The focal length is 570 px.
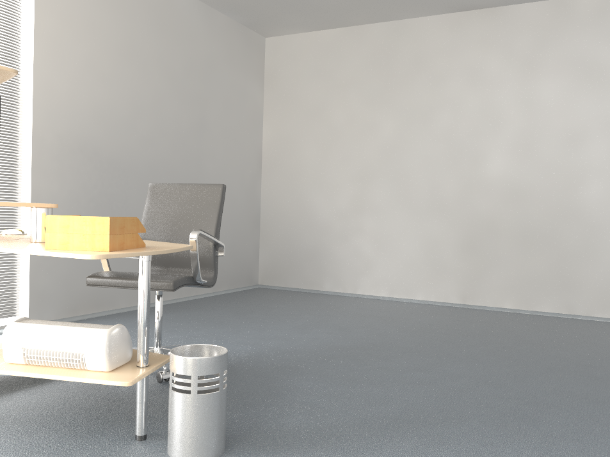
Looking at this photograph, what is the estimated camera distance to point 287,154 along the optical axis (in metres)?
6.67

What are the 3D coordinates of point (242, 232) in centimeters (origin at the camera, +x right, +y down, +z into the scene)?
(-72, 4, 651)

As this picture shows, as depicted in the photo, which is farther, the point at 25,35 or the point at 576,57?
the point at 576,57

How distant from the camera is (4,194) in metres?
3.98

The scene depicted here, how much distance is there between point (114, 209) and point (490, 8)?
4.07 m

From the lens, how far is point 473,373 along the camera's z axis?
127 inches

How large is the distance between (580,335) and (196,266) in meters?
3.19

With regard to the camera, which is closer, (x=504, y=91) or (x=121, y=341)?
(x=121, y=341)

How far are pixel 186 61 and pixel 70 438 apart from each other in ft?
13.7

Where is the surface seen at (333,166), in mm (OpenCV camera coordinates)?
(318, -699, 6395)

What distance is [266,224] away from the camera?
680 cm

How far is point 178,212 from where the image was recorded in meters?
3.34

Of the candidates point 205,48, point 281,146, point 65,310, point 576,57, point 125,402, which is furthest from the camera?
point 281,146

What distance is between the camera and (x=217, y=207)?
10.8 ft

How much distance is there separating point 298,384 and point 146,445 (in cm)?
99

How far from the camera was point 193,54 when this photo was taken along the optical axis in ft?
18.5

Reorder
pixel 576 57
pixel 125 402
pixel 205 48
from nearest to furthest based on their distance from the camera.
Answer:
pixel 125 402, pixel 576 57, pixel 205 48

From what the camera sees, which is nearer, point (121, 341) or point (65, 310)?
point (121, 341)

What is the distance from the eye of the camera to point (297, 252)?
661cm

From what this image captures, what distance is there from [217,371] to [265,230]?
483 centimetres

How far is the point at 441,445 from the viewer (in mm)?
2181

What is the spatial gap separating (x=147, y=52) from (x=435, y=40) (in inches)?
113

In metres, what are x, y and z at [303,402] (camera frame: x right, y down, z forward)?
(-0.01, 0.81, 2.65)
